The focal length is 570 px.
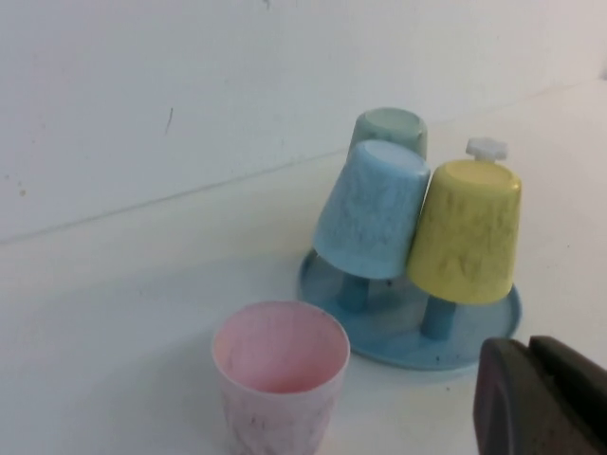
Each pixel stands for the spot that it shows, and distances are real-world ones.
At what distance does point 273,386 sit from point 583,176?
0.517 meters

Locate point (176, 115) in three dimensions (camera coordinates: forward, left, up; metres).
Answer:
(0.583, 0.125, 0.122)

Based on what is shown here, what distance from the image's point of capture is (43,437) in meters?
0.370

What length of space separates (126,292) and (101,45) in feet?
0.715

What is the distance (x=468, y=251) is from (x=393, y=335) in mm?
94

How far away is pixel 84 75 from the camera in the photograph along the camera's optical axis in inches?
20.11

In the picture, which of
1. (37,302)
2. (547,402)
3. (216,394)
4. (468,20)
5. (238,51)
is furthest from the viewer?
(468,20)

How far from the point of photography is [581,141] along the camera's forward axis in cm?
78.4

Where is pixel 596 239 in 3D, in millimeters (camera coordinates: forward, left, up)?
(582, -298, -4)

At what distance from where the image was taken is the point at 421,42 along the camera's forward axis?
73.3cm

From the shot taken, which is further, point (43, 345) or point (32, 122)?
point (32, 122)

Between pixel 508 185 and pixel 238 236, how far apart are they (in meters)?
0.279

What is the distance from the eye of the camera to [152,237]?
0.566m

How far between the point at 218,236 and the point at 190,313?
11.7 centimetres

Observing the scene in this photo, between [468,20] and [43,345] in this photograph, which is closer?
[43,345]

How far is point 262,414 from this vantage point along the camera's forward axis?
296mm

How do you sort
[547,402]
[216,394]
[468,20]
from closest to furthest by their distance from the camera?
[547,402] → [216,394] → [468,20]

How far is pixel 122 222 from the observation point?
58.7 cm

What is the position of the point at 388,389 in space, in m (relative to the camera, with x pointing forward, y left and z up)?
(0.407, -0.063, -0.109)

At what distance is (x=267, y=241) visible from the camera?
0.568m

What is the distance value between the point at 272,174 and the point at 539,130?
398 mm

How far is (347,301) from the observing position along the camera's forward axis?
46.3 cm
